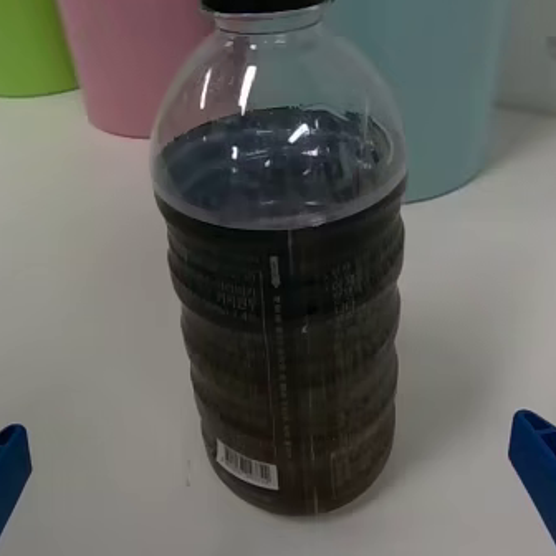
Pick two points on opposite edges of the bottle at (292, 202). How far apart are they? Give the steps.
Actual size ≈ 6.3 cm
Opposite edges: (156, 202), (401, 202)
Apparent size = 401 - 156 = 245 px
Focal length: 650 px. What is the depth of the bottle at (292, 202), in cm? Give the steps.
Depth = focal length × actual size / apparent size = 650 × 6.3 / 245 = 16.7 cm
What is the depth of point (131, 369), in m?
0.29
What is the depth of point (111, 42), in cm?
44.7
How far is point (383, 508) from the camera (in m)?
0.22
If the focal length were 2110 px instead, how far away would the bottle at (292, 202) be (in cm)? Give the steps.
Depth = focal length × actual size / apparent size = 2110 × 6.3 / 245 = 54.3 cm
